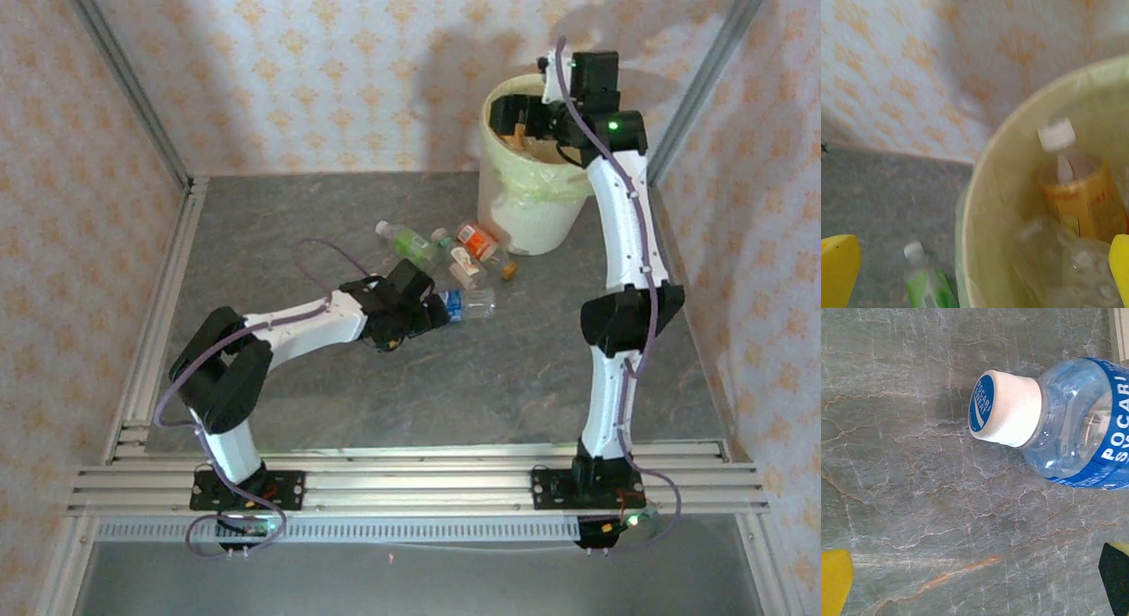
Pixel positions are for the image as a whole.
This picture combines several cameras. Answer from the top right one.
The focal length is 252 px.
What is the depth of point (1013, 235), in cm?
24.4
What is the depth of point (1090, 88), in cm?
21.4
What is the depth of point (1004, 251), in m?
0.225
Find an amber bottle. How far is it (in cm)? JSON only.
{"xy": [1080, 192], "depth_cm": 20.7}
